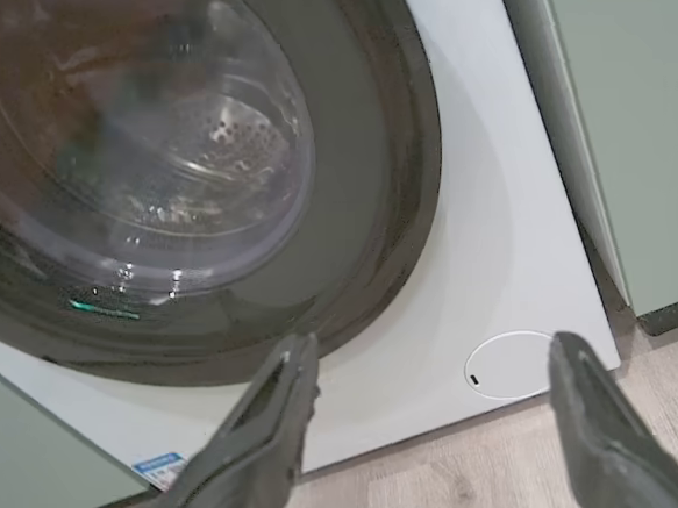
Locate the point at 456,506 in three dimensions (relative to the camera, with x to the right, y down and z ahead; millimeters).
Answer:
(133, 288, 640)

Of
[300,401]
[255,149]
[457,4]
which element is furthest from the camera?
[255,149]

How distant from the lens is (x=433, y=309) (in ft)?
1.89

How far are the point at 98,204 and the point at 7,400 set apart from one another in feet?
0.98

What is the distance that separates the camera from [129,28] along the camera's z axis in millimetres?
462

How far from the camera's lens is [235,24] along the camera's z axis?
1.474ft

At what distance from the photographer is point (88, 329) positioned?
591 mm

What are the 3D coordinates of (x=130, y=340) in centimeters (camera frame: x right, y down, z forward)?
(-20.0, 8.4, 59.3)

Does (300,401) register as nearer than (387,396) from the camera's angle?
Yes

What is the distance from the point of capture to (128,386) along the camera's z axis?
2.175ft

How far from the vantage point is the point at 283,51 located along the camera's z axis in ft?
1.47

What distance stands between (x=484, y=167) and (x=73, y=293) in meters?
0.40

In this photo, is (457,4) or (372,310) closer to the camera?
(457,4)

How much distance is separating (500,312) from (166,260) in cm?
33.5

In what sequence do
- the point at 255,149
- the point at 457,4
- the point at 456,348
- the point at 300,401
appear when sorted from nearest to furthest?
the point at 300,401 → the point at 457,4 → the point at 255,149 → the point at 456,348

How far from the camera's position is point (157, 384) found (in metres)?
0.61

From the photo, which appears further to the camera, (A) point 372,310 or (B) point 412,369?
(B) point 412,369

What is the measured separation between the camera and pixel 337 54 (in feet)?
1.35

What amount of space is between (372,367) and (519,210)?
242 mm

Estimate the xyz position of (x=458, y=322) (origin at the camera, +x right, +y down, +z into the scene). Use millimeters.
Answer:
(124, 72, 589)

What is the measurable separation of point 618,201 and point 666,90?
0.11 meters

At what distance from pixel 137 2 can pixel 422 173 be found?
9.69 inches

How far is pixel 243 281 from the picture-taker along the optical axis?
22.07 inches
